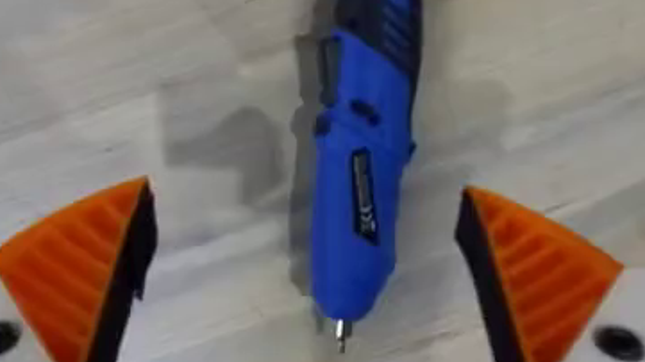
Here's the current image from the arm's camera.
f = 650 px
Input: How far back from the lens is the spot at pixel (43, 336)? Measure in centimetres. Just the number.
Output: 12.1
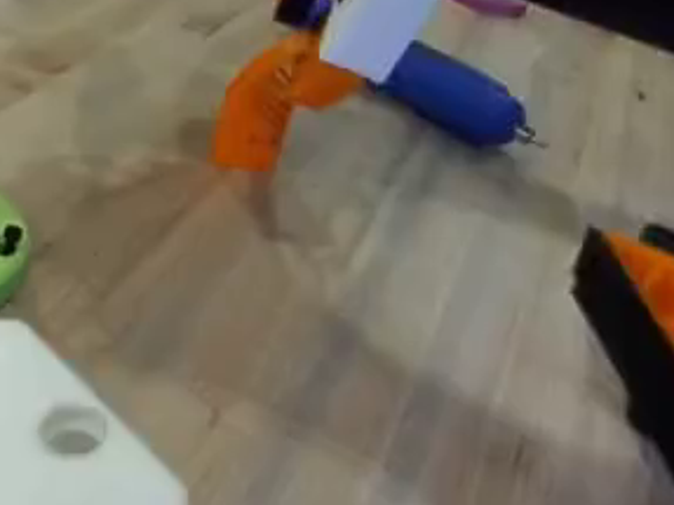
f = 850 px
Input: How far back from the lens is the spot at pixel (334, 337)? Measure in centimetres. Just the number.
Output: 43.1
